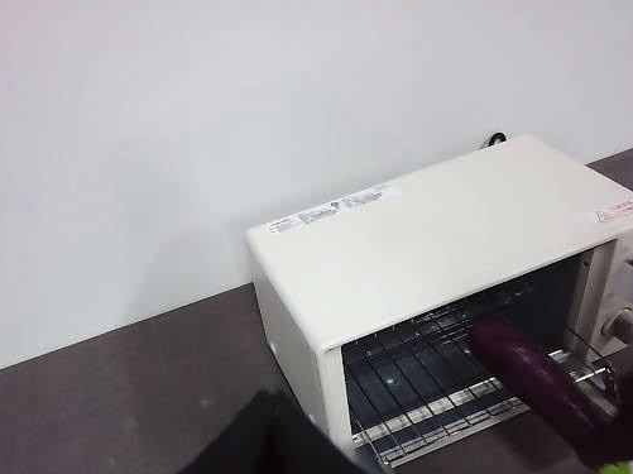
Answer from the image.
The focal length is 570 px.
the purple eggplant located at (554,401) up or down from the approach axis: down
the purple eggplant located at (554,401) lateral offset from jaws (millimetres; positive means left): -233
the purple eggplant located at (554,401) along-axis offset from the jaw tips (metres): 0.309
